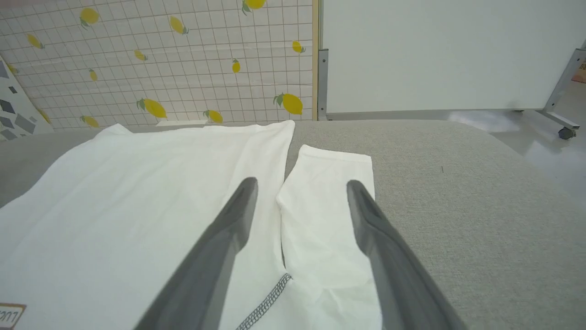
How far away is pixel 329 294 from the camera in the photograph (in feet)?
0.597

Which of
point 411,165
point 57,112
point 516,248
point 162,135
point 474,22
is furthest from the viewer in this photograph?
point 57,112

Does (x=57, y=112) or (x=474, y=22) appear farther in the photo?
(x=57, y=112)

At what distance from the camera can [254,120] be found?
96.4cm

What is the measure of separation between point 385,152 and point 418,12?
0.819 metres

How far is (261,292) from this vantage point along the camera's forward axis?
0.609ft

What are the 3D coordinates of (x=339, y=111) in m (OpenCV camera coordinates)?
(0.226, -0.260, 1.088)

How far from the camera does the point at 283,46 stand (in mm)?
787

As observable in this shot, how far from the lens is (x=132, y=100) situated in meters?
0.934

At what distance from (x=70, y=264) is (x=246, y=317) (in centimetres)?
18.8

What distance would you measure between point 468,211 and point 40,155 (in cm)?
67.8

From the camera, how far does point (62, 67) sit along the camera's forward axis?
858 mm

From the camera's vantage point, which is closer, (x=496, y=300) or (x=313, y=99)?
(x=496, y=300)

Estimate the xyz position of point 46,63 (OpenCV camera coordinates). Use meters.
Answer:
(-0.998, -0.410, 0.848)

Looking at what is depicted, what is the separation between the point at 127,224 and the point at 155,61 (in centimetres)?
81.9

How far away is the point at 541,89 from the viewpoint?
0.974 metres

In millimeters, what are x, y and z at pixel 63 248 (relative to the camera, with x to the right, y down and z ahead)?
(-240, 87, 225)

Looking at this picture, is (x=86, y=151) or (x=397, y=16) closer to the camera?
(x=86, y=151)

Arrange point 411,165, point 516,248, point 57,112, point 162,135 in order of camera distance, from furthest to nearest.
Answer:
point 57,112
point 162,135
point 411,165
point 516,248

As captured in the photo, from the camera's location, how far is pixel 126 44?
2.633 ft

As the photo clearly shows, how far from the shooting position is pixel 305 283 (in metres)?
0.189

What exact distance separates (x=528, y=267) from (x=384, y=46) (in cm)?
93.2

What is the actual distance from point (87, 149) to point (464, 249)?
0.525 metres
